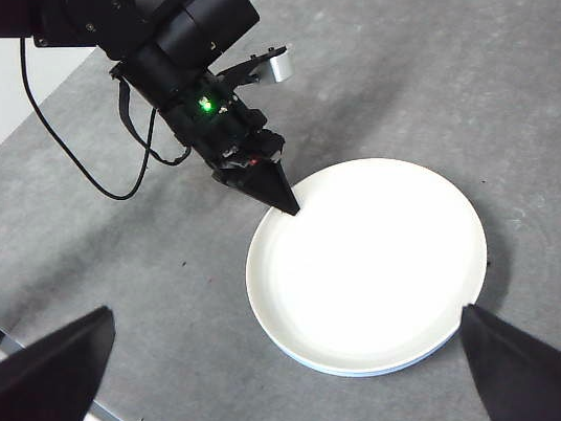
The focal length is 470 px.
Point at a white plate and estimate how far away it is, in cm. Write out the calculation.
Location: (360, 282)
Endpoints: (280, 347), (454, 186)
Span in the image = √((454 − 280)² + (347 − 186)²) = 237 px
Actual span ≈ 20.0 cm
Distance from the camera = focal length × actual span / span in the image = 470 × 20.0 / 237 = 39.7 cm
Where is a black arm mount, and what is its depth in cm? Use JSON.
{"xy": [167, 32], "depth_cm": 35.3}
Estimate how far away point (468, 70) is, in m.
0.532
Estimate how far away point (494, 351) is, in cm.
10.3
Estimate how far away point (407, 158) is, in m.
0.488
